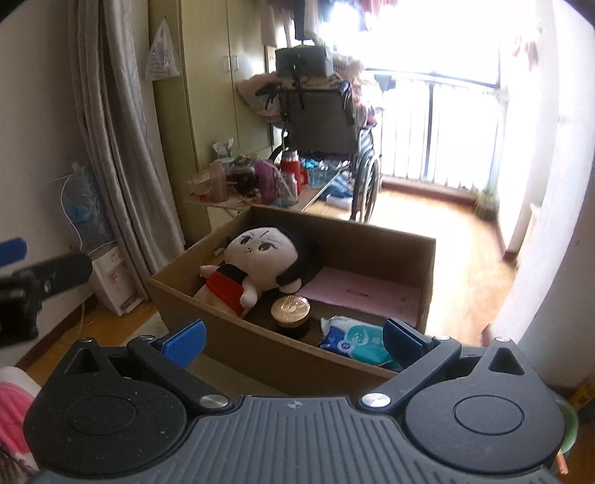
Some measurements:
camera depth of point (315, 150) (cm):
142.1
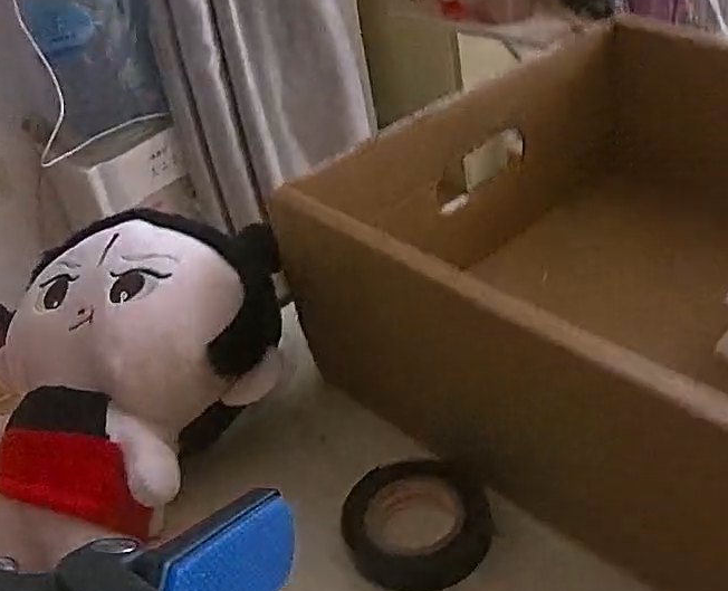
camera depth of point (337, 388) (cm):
44.9
